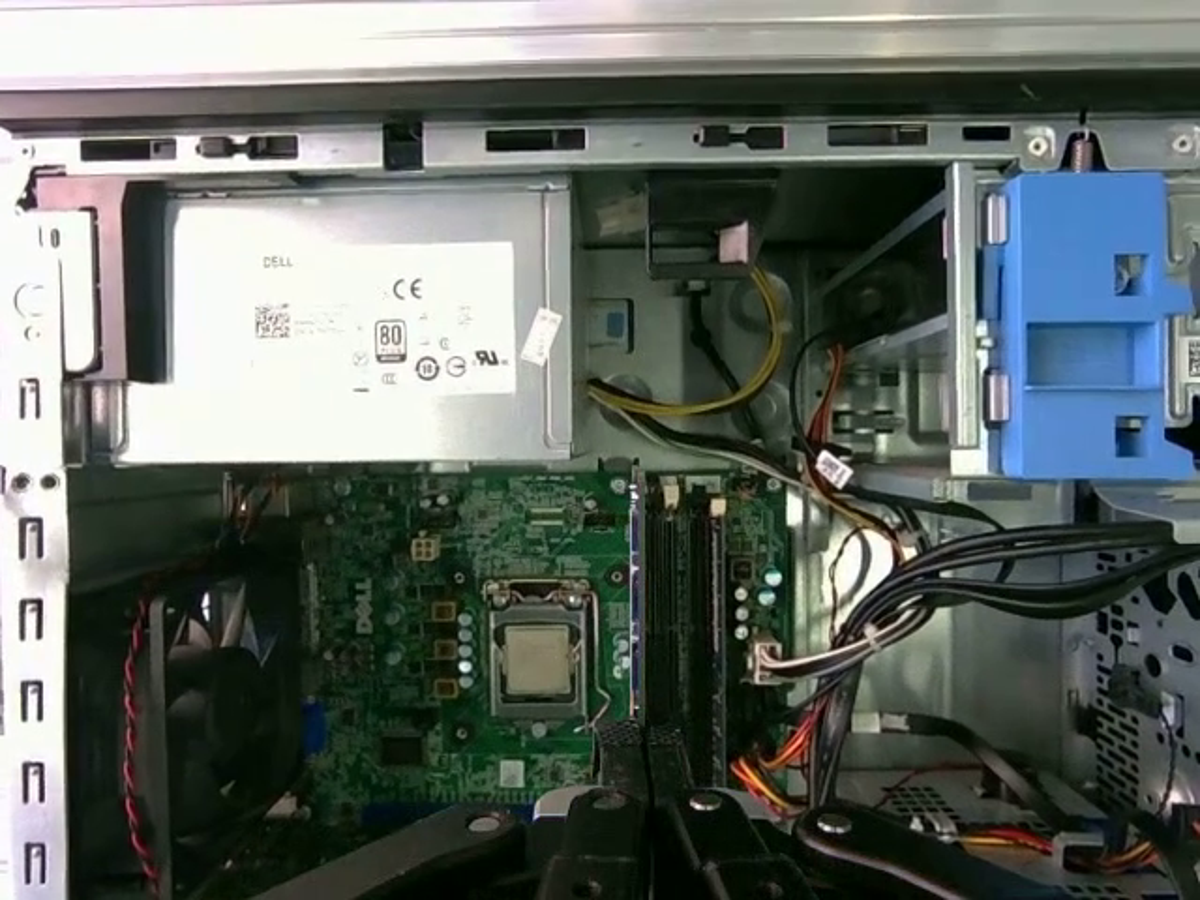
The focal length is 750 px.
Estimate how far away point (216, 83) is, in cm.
19.4
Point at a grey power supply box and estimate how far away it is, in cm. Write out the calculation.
Position in the image: (364, 323)
Edges: (169, 321), (570, 321)
Span in pixels = 570 - 169 = 401 px
True span ≈ 11.6 cm
Distance = focal length × true span / span in pixels = 750 × 11.6 / 401 = 21.7 cm
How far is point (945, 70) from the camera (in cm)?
19.0
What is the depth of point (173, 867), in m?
0.21
